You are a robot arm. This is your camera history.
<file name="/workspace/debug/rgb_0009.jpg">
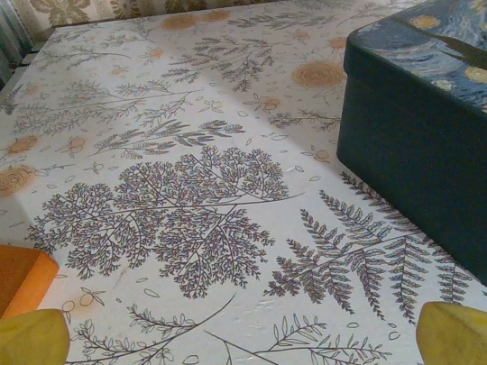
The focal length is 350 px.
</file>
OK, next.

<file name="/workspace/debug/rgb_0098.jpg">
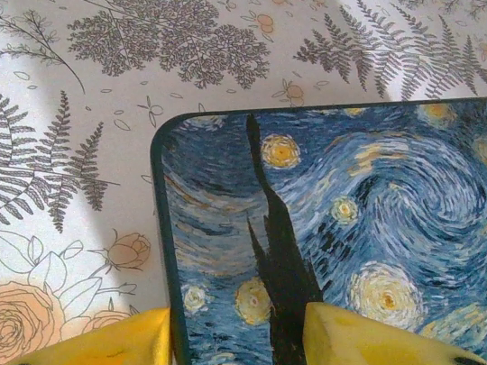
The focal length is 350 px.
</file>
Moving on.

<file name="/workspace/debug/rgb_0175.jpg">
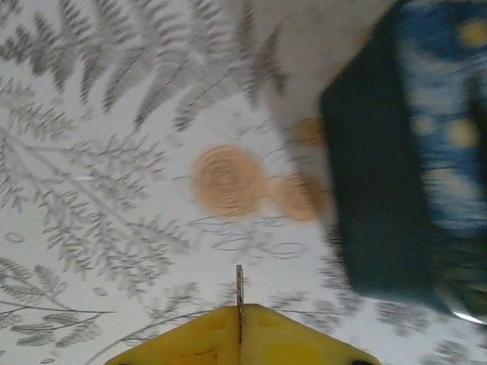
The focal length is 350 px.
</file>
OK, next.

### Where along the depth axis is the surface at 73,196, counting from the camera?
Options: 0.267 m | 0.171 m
0.171 m

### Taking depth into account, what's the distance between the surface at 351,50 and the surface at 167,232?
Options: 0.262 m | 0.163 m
0.163 m

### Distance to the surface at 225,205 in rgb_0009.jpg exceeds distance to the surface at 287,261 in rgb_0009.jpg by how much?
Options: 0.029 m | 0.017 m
0.029 m

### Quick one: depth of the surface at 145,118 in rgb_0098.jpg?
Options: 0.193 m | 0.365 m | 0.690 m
0.193 m

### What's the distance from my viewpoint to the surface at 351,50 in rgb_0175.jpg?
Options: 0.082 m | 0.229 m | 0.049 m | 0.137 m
0.229 m

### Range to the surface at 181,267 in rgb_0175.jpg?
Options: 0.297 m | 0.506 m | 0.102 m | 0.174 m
0.174 m

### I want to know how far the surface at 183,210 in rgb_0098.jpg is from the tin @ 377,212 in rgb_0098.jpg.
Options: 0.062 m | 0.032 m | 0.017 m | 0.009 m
0.062 m

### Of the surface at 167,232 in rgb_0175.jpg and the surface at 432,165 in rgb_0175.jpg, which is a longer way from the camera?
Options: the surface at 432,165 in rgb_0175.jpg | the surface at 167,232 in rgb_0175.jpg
the surface at 167,232 in rgb_0175.jpg

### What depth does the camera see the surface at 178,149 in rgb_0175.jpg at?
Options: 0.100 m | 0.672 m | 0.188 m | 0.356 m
0.188 m

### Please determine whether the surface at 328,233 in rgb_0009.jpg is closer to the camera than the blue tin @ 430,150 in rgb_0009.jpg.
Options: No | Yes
No

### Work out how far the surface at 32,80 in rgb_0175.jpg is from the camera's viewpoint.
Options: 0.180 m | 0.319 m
0.180 m

